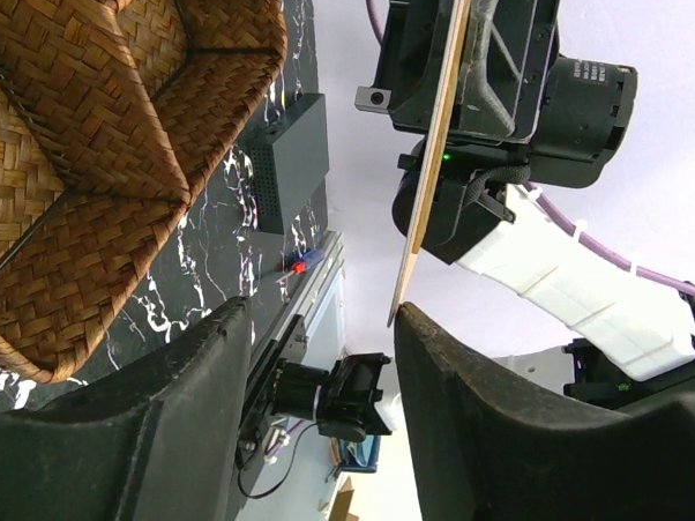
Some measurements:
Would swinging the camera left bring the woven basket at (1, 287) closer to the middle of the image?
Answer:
Yes.
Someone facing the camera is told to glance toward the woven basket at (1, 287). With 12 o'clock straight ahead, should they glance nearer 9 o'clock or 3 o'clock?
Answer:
3 o'clock.
